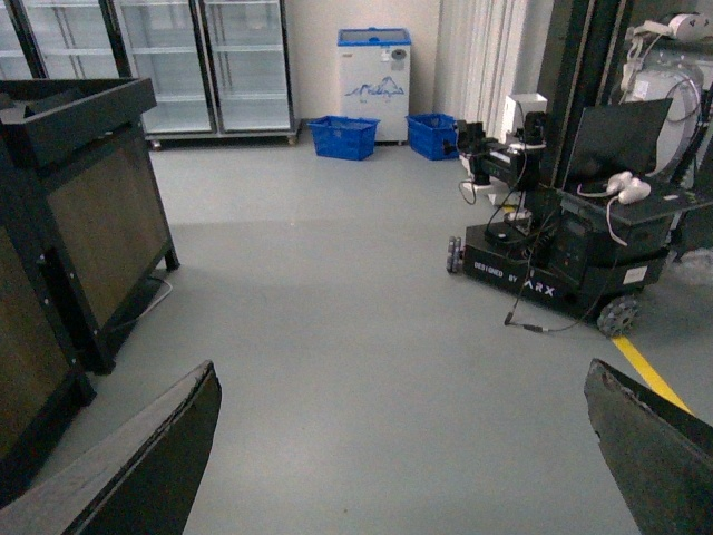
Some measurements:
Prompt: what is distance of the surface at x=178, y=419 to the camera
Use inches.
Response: 3.2 inches

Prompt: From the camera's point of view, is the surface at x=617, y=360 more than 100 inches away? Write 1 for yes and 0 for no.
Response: 0

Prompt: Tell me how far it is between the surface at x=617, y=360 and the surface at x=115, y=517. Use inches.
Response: 63.1 inches

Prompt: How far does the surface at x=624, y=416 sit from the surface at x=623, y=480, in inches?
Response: 0.5 inches

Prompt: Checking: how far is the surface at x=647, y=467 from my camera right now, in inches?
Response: 3.2 inches

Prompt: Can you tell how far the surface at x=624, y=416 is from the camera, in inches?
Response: 3.4 inches

